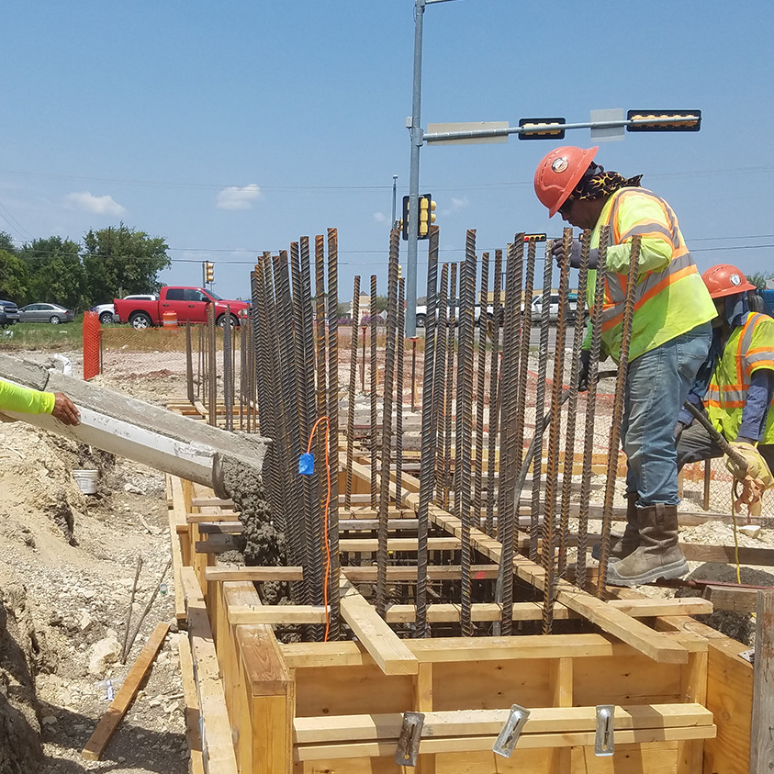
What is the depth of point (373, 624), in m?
2.594
